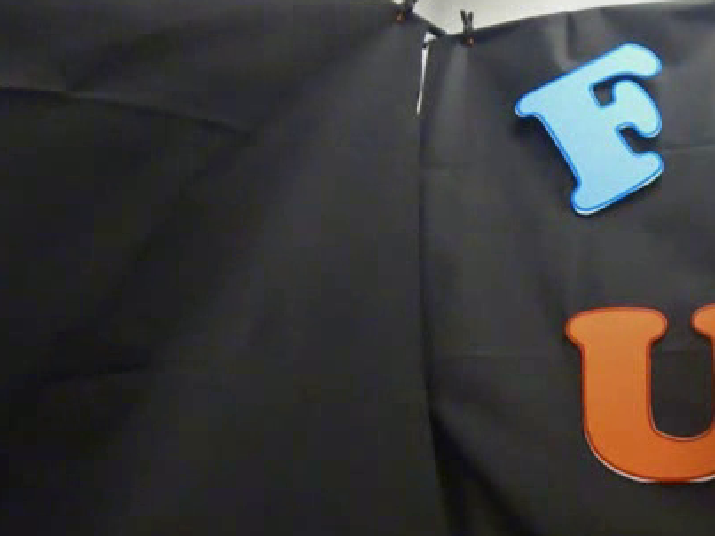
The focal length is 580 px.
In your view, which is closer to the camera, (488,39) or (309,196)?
(309,196)

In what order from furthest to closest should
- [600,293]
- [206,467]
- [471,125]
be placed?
[471,125] → [600,293] → [206,467]

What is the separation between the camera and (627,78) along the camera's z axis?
2.913ft

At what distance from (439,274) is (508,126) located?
329 mm

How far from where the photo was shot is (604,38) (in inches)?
36.85

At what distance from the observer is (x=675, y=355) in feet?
2.44

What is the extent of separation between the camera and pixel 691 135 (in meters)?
0.80

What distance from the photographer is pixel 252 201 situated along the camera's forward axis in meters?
0.80

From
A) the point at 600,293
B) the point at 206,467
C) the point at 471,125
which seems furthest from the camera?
the point at 471,125

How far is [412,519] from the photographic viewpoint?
83.4cm

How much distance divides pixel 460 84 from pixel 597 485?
878 mm

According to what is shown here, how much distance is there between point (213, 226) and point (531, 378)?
56.1 cm

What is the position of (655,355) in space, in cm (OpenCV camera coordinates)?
(44.9, 14.7, 76.2)

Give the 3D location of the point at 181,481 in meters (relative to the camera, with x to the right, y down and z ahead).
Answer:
(-0.245, 0.265, 0.654)

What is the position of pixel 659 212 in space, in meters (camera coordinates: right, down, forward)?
(0.461, -0.115, 0.807)

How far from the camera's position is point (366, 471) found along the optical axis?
81.5 centimetres

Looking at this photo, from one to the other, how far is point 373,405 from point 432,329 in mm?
199

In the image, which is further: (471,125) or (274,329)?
(471,125)

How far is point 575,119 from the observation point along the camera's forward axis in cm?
92.2

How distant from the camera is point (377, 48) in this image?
0.98 metres

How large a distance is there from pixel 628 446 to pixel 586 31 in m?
0.87

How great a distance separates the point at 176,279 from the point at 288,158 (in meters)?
0.26
